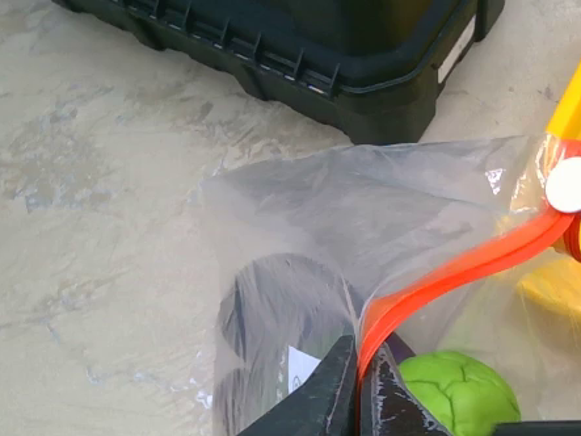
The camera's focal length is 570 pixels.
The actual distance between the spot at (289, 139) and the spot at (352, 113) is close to 117mm.
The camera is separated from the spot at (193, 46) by 469mm.
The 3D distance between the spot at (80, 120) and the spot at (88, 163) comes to 46mm.
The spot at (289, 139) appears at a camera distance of 458mm.
